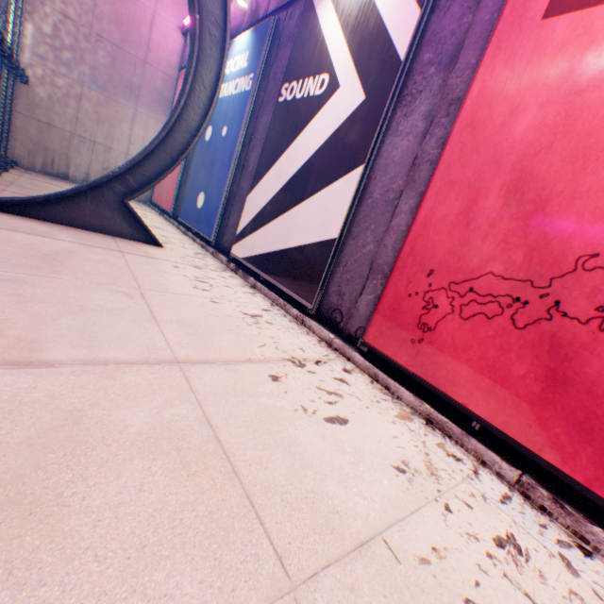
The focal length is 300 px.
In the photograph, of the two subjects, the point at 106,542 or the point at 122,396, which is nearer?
the point at 106,542

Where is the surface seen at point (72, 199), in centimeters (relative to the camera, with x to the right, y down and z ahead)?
(-347, -154, 455)

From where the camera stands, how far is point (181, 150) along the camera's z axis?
5125 mm

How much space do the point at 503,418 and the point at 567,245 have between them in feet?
4.22

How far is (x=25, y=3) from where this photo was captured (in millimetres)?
8172

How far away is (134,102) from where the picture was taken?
1037 cm

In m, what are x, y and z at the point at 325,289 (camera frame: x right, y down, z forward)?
(0.30, -0.17, 3.96)

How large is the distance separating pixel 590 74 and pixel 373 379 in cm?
285

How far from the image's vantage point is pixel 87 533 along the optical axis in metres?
1.01

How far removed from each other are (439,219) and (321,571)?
8.75ft

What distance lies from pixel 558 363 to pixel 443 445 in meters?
0.99

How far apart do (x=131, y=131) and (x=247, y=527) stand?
13026 mm

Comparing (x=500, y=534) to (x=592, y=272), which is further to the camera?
(x=592, y=272)

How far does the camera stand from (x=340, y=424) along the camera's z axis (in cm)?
213

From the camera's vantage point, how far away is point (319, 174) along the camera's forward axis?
409 centimetres

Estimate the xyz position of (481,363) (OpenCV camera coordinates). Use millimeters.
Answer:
(1402, 482, 2355)

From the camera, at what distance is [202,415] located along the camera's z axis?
1.74 m

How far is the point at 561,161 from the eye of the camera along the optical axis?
6.97 ft

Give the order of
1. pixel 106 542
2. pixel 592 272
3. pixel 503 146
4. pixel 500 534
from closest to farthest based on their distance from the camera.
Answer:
pixel 106 542
pixel 500 534
pixel 592 272
pixel 503 146

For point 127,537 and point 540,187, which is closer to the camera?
point 127,537

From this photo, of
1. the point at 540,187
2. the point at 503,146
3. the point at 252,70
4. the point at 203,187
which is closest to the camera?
the point at 540,187

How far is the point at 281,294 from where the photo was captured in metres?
4.68

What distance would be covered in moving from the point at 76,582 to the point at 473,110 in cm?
373
